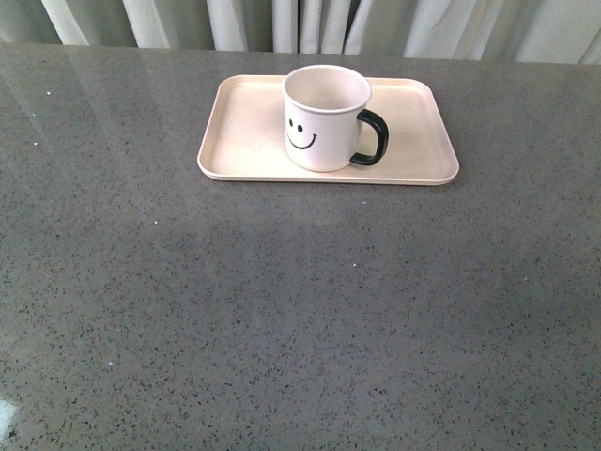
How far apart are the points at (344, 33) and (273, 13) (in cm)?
12.3
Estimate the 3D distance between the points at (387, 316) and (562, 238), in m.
0.218
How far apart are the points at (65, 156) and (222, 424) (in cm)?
38.2
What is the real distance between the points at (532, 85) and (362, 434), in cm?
58.2
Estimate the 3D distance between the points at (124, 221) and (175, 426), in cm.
21.7
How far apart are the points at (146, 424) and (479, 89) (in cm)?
60.9
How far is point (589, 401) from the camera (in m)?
0.284
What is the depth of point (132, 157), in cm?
46.0
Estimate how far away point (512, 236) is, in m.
0.387
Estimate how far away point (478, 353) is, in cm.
30.8
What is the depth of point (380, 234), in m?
0.385
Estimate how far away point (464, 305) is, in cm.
33.4
